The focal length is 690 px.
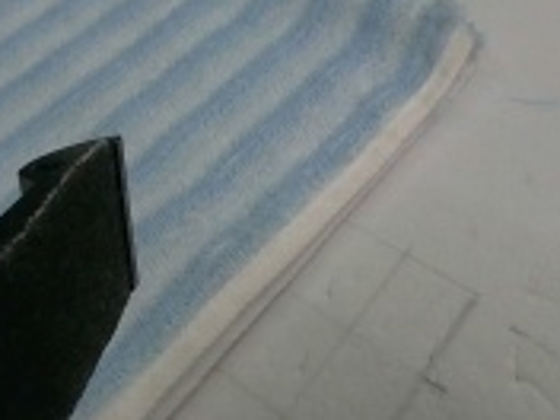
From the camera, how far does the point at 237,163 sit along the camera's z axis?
19.3 cm

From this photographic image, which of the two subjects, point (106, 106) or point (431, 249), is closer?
point (431, 249)

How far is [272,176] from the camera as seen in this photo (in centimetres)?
18.9

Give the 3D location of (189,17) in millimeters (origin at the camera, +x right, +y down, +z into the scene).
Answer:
(-30, -66, 233)

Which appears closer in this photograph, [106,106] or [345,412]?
[345,412]

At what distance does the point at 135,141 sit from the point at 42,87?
0.137 feet

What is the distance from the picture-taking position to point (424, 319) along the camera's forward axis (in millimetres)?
159

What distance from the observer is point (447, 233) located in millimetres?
171

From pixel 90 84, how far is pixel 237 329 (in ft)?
0.32

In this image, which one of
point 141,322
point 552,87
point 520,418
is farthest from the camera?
point 552,87

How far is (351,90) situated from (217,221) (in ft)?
0.19

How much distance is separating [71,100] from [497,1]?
14.0cm

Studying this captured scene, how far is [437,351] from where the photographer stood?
15.4cm

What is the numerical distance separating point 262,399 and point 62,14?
0.518ft

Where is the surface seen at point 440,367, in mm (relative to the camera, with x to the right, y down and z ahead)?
(35, 34, 152)

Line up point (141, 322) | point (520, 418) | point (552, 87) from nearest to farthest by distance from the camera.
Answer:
1. point (520, 418)
2. point (141, 322)
3. point (552, 87)

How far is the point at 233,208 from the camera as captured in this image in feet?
0.60

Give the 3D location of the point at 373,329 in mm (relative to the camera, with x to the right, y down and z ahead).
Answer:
(22, 27, 160)

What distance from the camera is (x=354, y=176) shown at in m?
0.18

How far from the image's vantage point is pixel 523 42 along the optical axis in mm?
206

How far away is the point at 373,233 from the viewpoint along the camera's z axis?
0.17 m
